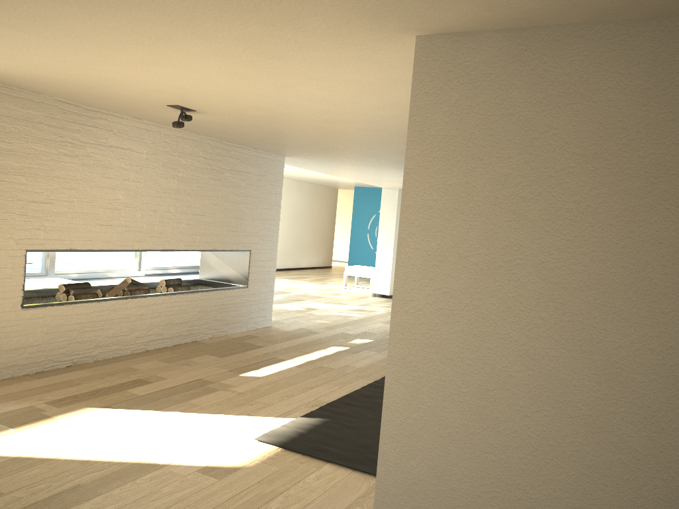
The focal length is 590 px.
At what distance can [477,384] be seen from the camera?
6.69ft

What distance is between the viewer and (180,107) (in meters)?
4.04

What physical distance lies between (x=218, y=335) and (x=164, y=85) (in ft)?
10.3

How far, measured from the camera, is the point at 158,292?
5740 mm

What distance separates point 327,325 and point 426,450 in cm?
507

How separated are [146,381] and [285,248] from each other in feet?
32.8

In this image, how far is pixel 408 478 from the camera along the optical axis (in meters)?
2.15

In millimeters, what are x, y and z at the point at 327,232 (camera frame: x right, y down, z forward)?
(-332, -379, 15922)

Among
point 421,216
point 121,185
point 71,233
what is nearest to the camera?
point 421,216

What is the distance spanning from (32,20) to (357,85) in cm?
147

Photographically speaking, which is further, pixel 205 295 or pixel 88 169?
pixel 205 295

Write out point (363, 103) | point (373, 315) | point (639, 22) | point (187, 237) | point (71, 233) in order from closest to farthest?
1. point (639, 22)
2. point (363, 103)
3. point (71, 233)
4. point (187, 237)
5. point (373, 315)

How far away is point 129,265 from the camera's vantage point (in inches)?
403

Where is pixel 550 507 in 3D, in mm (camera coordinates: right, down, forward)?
(691, 853, 1924)

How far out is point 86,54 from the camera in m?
2.85

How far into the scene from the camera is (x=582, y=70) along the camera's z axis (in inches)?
74.3

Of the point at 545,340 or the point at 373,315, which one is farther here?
the point at 373,315

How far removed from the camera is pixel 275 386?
437cm

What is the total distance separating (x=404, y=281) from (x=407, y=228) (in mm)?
196

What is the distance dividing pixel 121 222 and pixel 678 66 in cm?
407

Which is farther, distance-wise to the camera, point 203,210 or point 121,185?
point 203,210

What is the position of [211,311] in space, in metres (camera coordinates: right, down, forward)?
(-1.27, 0.64, 5.83)

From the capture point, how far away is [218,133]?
17.2 feet
